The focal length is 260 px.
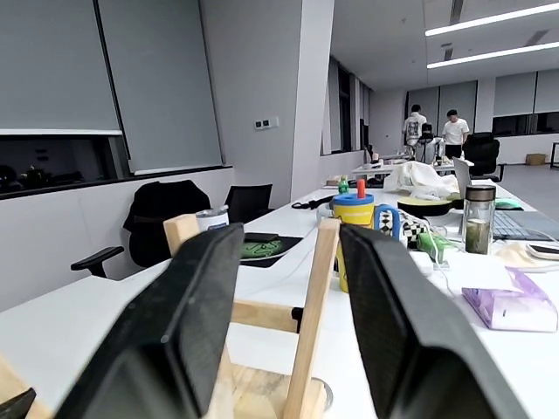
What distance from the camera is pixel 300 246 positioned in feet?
2.914

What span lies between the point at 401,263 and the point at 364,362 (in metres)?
0.032

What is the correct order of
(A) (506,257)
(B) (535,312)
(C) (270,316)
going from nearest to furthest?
(C) (270,316), (B) (535,312), (A) (506,257)

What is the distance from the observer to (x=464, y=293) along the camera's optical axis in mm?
532

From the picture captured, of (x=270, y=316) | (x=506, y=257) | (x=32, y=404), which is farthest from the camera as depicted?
(x=506, y=257)

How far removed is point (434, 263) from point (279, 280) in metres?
0.383

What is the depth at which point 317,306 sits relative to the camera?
18.9 cm

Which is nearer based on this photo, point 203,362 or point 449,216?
point 203,362

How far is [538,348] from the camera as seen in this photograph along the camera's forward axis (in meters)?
0.382

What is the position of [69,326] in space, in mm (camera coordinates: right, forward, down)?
(-434, 534, 212)

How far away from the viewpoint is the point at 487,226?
0.658m

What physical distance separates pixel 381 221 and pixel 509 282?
0.781 feet

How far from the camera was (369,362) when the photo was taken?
0.243 ft

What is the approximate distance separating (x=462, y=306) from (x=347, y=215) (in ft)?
0.897

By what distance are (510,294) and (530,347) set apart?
0.256 ft

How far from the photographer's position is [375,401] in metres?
0.071

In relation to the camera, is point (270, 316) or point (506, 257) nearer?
point (270, 316)

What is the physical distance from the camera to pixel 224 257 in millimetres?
81

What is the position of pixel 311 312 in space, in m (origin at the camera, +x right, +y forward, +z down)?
(0.019, 0.190, 0.065)

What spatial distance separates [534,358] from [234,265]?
19.26 inches

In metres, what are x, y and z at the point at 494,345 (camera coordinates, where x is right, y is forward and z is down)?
(0.317, 0.399, 0.187)

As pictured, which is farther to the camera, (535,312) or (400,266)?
(535,312)

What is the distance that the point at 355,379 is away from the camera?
357mm
